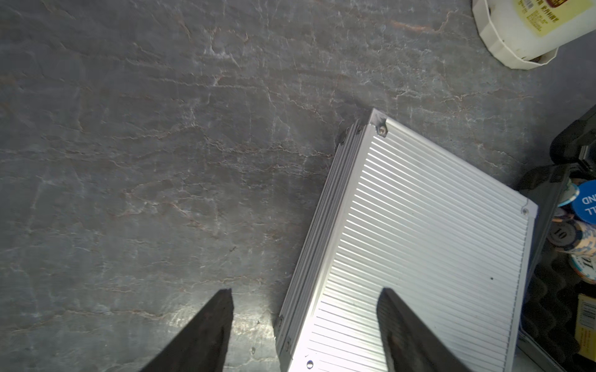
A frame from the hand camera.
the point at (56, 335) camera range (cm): 16.1
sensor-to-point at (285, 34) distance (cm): 23.3
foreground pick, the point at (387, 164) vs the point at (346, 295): point at (346, 295)
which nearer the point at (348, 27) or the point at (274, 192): point at (274, 192)
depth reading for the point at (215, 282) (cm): 19.2
